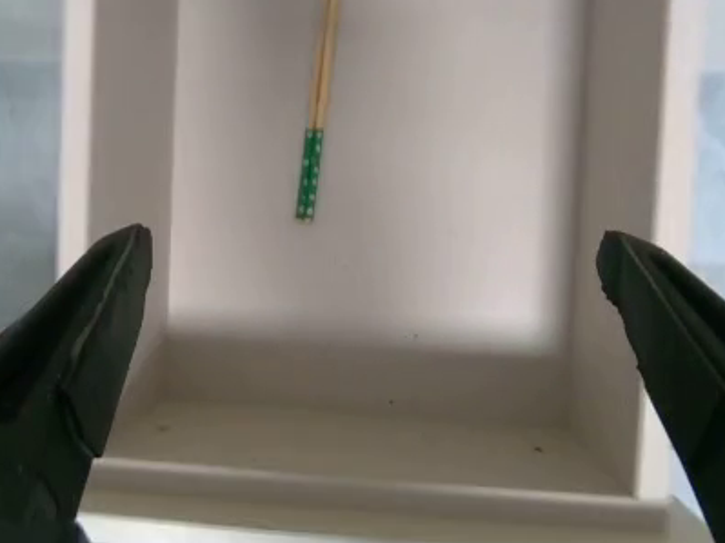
Give the depth of the spot at (582, 15) relative to the camera.
A. 28.8 centimetres
B. 90.9 centimetres
C. 42.2 centimetres
D. 62.0 centimetres
=> C
Depth to the spot at (357, 129), please.
A. 14.0 centimetres
B. 80.6 centimetres
C. 44.9 centimetres
D. 25.1 centimetres
=> C
Find the depth of the spot at (406, 235).
A. 94.0 centimetres
B. 65.5 centimetres
C. 31.8 centimetres
D. 45.6 centimetres
=> D
Estimate depth: the spot at (569, 193).
A. 206.8 centimetres
B. 95.7 centimetres
C. 44.3 centimetres
=> C
Which is further into the scene, the spot at (119, 193) or the spot at (346, 33)?
A. the spot at (119, 193)
B. the spot at (346, 33)
=> B
Estimate how far from the lens the spot at (282, 178) is.
A. 24.3 centimetres
B. 45.6 centimetres
C. 12.9 centimetres
=> B
